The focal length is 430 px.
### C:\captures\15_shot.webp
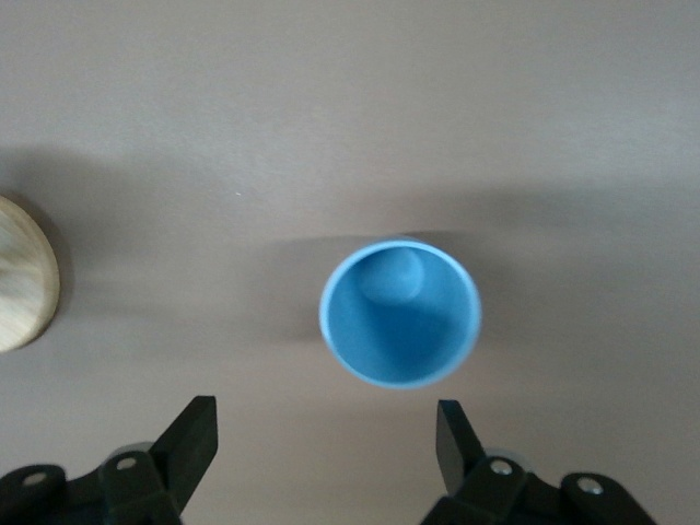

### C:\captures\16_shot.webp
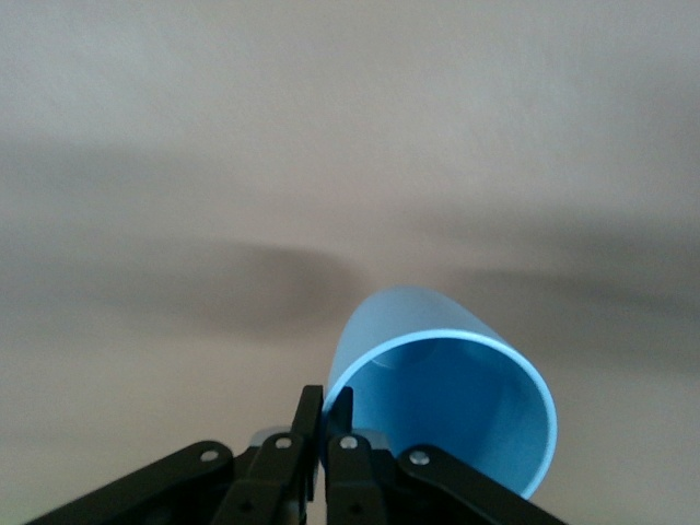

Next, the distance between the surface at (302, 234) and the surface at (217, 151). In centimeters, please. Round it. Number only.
8
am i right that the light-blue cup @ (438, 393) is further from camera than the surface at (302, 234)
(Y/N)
N
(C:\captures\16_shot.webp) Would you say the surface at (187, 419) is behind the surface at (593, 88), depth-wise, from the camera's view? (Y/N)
Y
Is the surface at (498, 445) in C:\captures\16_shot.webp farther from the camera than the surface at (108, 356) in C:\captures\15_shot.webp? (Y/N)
N
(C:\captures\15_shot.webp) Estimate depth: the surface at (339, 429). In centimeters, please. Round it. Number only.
34
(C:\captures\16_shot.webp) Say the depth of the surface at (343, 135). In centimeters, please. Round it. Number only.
29
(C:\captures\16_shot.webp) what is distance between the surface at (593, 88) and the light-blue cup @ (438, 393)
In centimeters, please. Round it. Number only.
24
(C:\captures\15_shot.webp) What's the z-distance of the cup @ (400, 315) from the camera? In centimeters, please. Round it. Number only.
31
